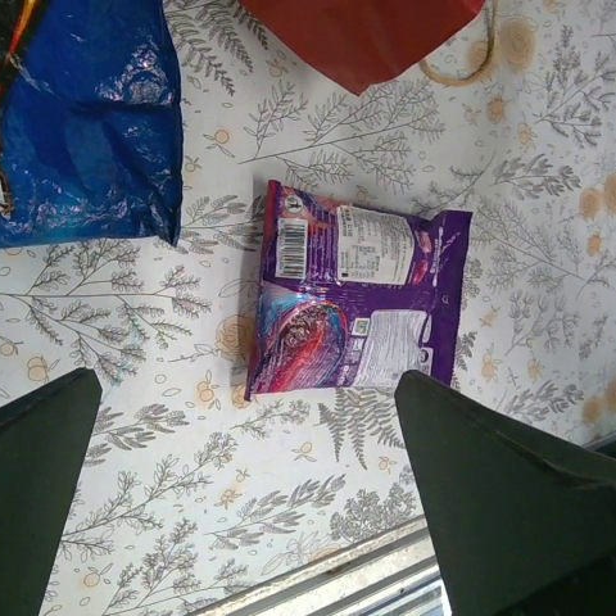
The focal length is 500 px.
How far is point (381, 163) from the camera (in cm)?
35.0
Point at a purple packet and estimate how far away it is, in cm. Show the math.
Location: (359, 304)
Edges: (349, 385), (368, 210)
Span in the image = √((368 - 349)² + (385 - 210)²) = 176 px
Physical span ≈ 11.6 cm
Depth = focal length × physical span / span in the image = 500 × 11.6 / 176 = 33.0 cm
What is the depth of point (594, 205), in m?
0.454
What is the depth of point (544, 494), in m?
0.075
